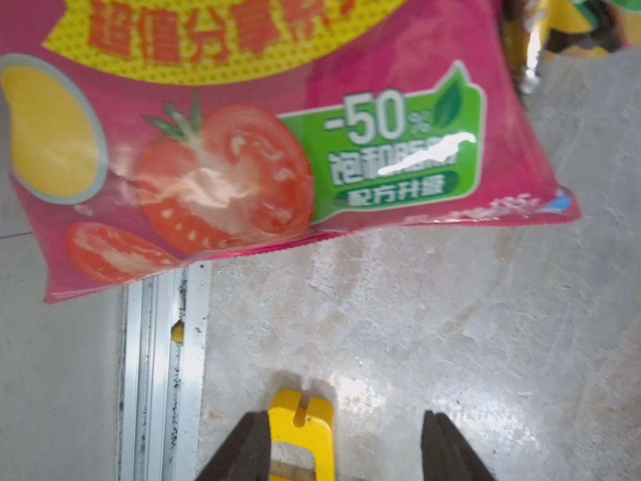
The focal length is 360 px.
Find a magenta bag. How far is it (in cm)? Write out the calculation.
Pixel: (255, 80)
Opposite edges: (4, 92), (498, 16)
Size in pixels = sqrt((498 - 4)^2 + (92 - 16)^2) = 500 px
True size: about 14.0 cm
Depth = focal length * true size / size in pixels = 360 * 14.0 / 500 = 10.1 cm
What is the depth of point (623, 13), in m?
0.108
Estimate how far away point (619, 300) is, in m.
0.181
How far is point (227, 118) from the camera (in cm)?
10.4
